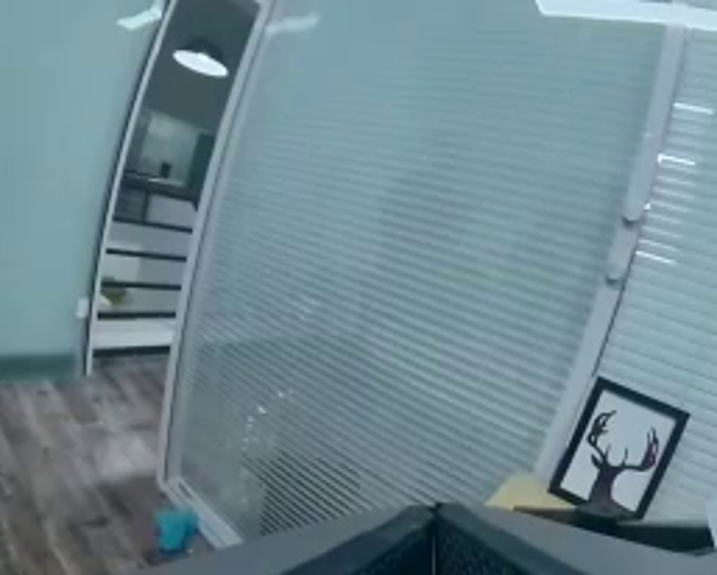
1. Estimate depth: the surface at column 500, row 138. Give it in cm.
72.3cm.
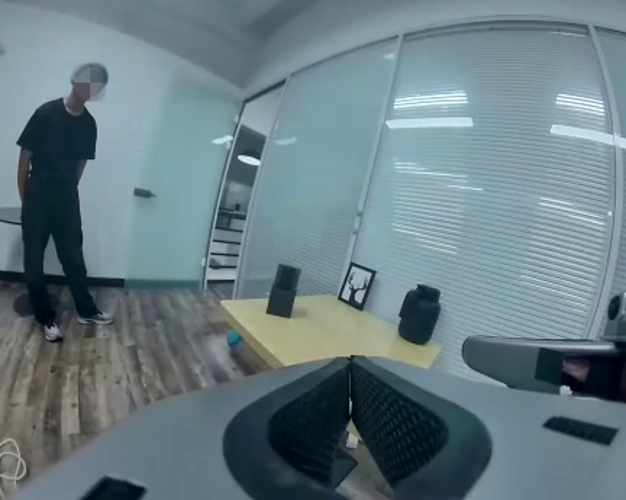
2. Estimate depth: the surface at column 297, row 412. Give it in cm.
7.3cm.
